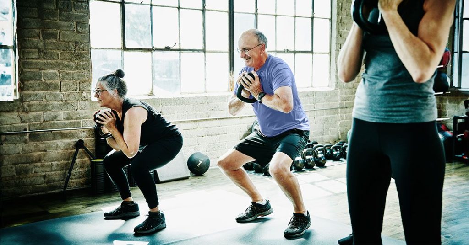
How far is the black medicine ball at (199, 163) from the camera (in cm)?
531.6
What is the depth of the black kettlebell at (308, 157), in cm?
576.2
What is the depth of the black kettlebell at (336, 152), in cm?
625.8
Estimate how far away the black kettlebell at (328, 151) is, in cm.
625.0
